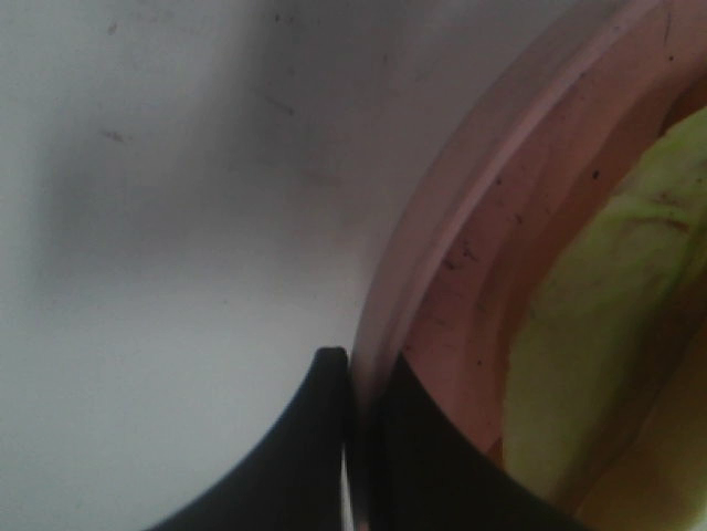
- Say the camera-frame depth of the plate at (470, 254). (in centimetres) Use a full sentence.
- The camera sees the plate at (470, 254) at a depth of 11.9 centimetres.
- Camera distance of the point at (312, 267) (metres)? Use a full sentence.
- The point at (312, 267) has a depth from the camera of 0.176 metres.
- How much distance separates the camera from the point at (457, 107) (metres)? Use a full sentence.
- The distance between the lens and the point at (457, 107) is 0.167 metres.
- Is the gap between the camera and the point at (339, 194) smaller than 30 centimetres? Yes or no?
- Yes
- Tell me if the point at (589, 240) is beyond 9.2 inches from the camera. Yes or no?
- No
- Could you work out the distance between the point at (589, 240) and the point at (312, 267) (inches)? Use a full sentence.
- As the crow flies, the point at (589, 240) to the point at (312, 267) is 3.4 inches.
